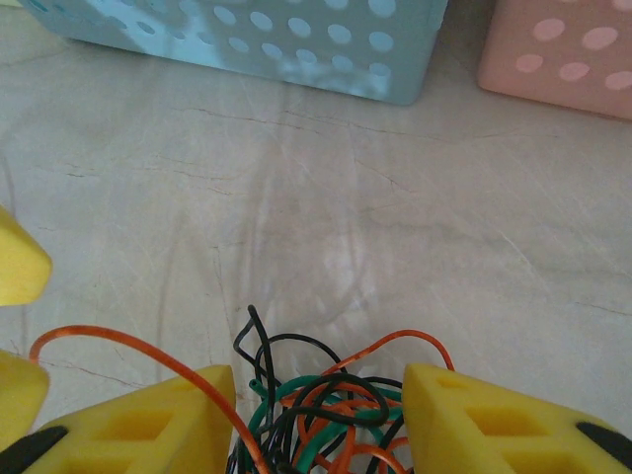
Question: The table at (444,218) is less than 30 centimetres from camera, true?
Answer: Yep

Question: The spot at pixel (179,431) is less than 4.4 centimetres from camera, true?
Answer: Nope

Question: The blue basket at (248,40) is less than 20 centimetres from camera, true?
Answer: Yep

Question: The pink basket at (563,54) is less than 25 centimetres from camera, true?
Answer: Yep

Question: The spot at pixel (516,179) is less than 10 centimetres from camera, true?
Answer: Nope

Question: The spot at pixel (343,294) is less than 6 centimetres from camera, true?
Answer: Nope

